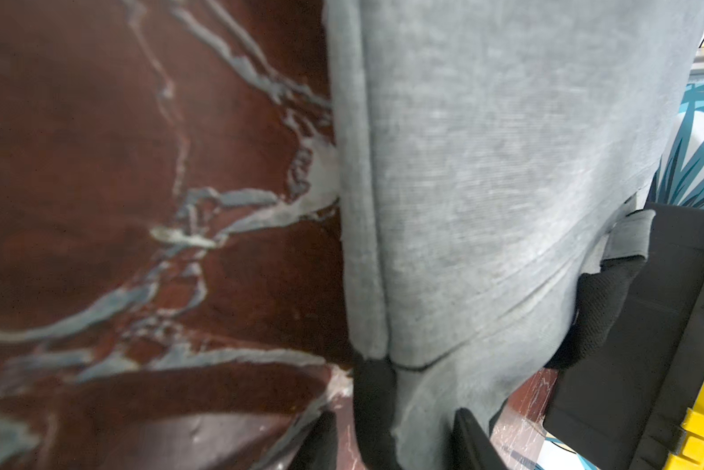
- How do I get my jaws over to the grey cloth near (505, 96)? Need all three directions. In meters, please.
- To get to the grey cloth near (505, 96): 0.02 m right, 0.09 m up and 0.00 m forward.
